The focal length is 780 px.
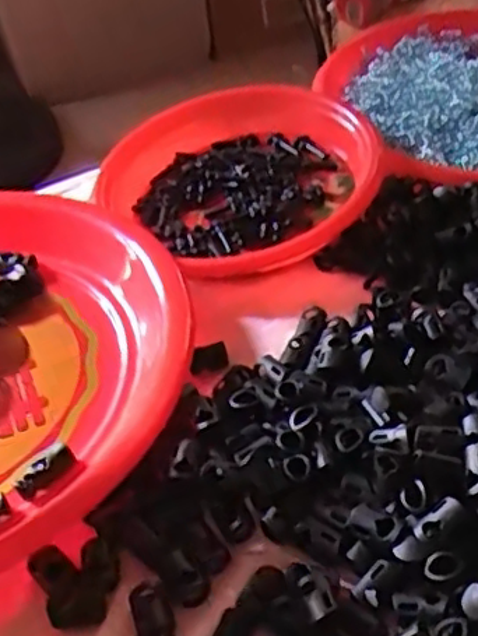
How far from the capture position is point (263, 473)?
301 millimetres

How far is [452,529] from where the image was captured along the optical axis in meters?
0.270

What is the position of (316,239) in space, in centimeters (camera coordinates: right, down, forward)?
(4.0, -4.0, 40.2)

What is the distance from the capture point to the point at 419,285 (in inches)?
15.41

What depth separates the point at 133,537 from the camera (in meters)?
0.303

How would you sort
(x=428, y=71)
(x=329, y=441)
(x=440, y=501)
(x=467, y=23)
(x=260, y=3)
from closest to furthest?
(x=440, y=501) → (x=329, y=441) → (x=428, y=71) → (x=467, y=23) → (x=260, y=3)

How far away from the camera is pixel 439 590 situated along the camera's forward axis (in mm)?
262

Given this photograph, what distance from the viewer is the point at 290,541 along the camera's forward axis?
298 mm

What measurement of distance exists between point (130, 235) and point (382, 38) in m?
0.255

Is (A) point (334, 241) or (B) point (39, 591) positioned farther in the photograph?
(A) point (334, 241)

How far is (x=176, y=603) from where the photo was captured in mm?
287

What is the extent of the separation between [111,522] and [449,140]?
0.293 m

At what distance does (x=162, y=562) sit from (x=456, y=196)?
0.794 feet

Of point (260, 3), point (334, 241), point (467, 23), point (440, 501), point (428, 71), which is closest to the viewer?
point (440, 501)

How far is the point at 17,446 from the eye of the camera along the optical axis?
356mm

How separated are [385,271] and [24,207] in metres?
0.207

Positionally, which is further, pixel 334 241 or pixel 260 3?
pixel 260 3

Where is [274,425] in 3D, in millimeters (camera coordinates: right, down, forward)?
(16, 47, 337)

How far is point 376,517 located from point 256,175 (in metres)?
0.244

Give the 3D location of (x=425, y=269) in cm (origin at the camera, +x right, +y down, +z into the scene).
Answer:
(9.4, -2.5, 39.3)

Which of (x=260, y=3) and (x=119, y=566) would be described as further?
(x=260, y=3)

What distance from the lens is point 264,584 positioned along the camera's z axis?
280mm

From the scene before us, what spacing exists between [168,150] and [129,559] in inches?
11.37
